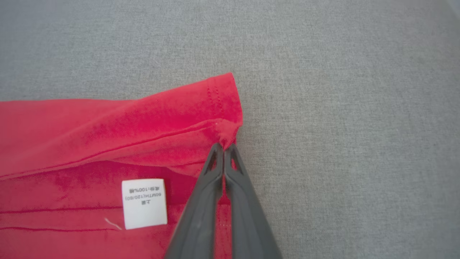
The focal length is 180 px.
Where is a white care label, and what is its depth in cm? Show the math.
Pixel: (142, 191)
Endpoints: (142, 179), (146, 226)
Size in the image = sqrt((146 - 142)**2 + (226 - 179)**2) = 47 px
Physical size ~ 3.0 cm
Distance from the camera = focal length * physical size / size in the image = 180 * 3.0 / 47 = 11.5 cm
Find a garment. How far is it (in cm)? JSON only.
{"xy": [59, 171], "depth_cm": 12.3}
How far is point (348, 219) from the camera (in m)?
0.121
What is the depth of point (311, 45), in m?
0.166
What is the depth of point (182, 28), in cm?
17.6
